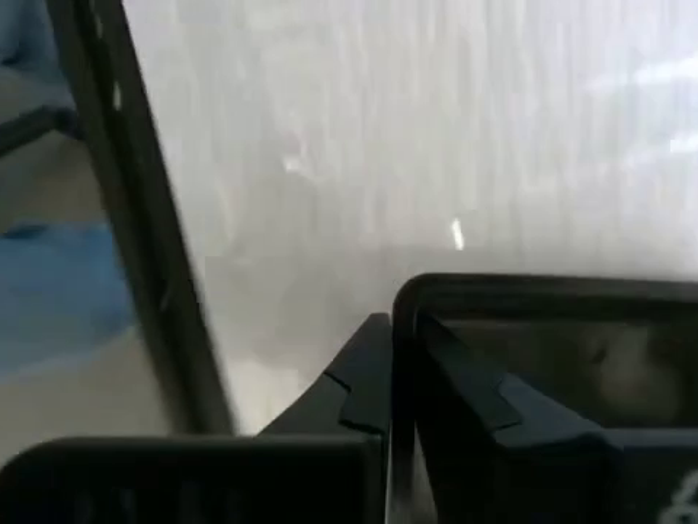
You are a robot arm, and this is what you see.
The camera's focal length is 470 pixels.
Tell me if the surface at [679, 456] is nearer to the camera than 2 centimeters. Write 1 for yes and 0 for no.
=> 0
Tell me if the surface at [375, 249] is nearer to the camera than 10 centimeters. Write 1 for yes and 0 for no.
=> 0
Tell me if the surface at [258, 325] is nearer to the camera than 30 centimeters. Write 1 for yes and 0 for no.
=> 1
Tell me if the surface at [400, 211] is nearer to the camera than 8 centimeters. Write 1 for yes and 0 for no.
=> 0
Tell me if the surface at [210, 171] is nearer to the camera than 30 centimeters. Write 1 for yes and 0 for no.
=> 1
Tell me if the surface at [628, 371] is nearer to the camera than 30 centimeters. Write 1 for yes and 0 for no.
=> 1
